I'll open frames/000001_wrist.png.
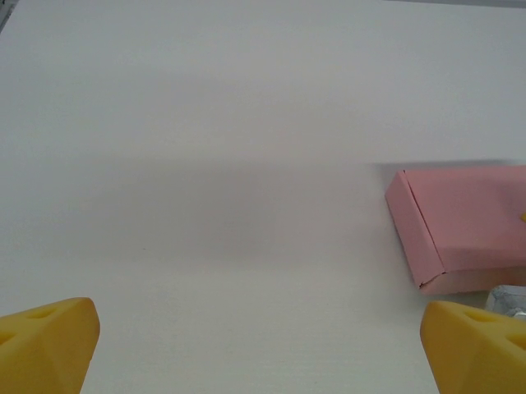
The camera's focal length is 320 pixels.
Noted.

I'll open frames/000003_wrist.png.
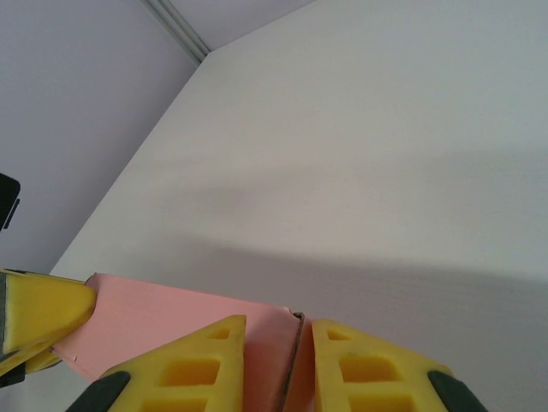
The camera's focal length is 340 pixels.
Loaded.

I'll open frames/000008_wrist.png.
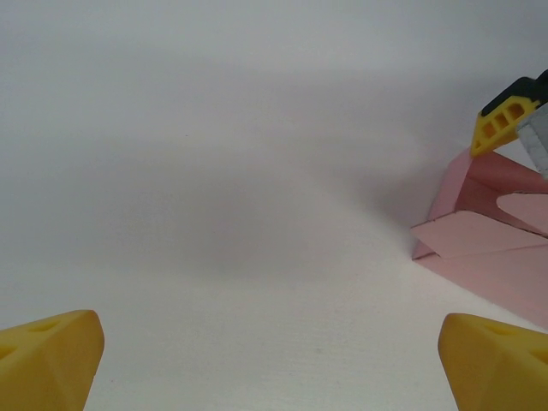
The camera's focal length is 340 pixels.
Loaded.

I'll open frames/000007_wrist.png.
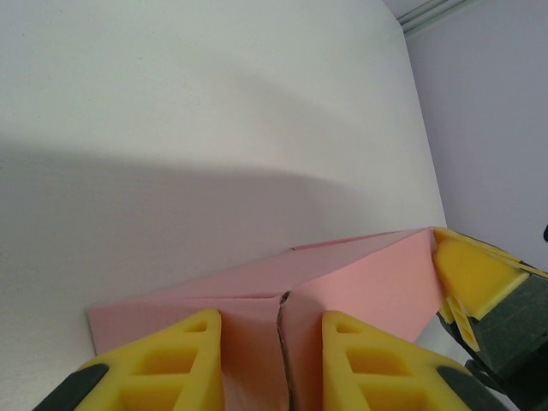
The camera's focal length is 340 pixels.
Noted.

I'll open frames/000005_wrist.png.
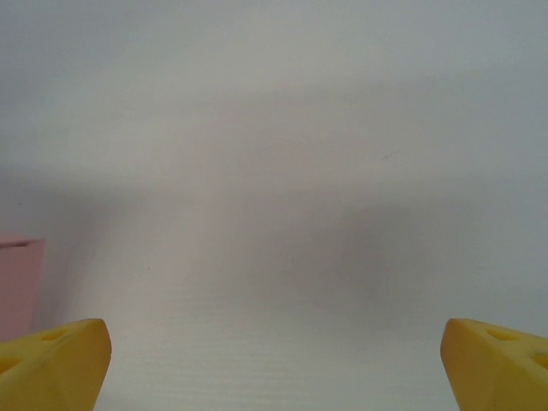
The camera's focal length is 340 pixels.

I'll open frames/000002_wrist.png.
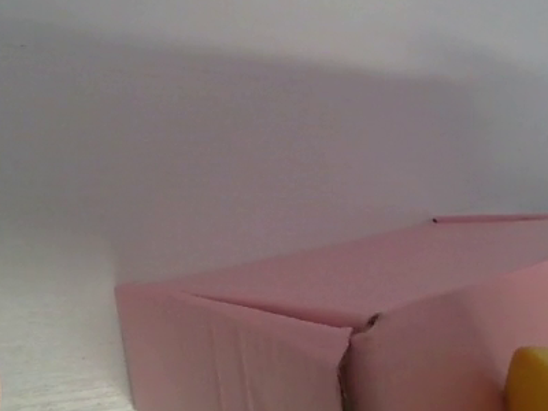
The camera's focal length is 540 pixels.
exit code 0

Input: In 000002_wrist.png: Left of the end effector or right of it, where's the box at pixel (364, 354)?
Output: right
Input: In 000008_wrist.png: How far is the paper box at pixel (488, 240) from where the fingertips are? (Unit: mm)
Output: ~185 millimeters
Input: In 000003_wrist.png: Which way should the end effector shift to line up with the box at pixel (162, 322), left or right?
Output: left
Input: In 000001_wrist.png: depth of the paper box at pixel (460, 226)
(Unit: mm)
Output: ~270 millimeters
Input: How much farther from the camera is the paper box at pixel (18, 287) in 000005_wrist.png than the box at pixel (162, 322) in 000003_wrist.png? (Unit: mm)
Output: 125 millimeters
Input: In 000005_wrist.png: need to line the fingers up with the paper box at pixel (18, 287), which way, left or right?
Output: left
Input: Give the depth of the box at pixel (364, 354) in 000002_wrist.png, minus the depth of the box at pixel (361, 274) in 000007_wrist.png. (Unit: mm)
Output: -48 millimeters
